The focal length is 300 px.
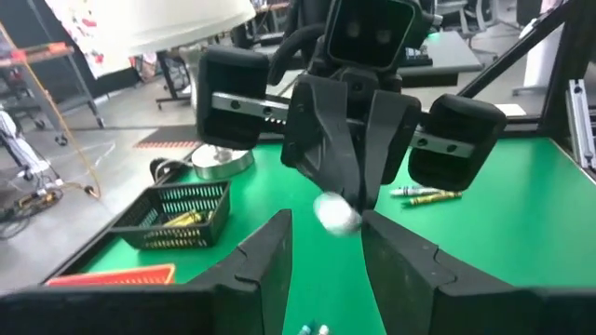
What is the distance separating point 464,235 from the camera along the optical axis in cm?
37.9

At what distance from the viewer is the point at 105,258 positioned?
0.449m

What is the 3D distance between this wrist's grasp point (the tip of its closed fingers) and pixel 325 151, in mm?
51

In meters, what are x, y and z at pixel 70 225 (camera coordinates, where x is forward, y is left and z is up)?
(2.097, 1.618, -0.390)

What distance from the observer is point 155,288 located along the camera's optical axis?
1.39 inches

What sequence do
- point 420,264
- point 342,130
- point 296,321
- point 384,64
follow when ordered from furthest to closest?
point 296,321, point 384,64, point 342,130, point 420,264

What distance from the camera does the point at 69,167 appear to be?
2956 millimetres

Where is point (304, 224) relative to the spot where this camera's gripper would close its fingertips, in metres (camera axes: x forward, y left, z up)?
(0.338, 0.005, -0.062)

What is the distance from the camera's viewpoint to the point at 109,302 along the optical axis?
0.035 metres

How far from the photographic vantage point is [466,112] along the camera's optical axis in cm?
17.8

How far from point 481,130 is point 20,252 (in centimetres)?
263.8

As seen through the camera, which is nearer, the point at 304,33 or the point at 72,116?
the point at 304,33

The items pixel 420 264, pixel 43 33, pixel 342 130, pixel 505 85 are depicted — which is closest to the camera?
pixel 420 264

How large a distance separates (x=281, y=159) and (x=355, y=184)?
71 millimetres

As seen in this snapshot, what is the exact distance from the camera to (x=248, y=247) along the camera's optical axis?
0.243 ft

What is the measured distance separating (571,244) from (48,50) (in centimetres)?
459.4

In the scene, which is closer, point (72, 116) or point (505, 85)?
point (505, 85)

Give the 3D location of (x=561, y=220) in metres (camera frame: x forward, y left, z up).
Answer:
(0.377, -0.329, -0.063)

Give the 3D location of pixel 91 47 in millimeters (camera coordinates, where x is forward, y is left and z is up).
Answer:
(4735, 3316, 1943)

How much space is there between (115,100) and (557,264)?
19.507 ft

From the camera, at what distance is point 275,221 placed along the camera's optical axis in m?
0.094

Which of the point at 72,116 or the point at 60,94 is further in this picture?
the point at 72,116

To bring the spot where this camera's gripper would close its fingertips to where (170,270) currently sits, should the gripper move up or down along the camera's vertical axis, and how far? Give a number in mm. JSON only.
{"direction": "down", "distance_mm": 90}

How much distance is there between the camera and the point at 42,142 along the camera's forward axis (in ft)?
12.038

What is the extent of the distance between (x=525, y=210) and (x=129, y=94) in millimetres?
5932

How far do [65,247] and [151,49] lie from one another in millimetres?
2047

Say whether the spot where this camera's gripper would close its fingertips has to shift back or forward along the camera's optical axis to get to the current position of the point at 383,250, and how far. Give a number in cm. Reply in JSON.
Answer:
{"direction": "back", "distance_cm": 2.7}
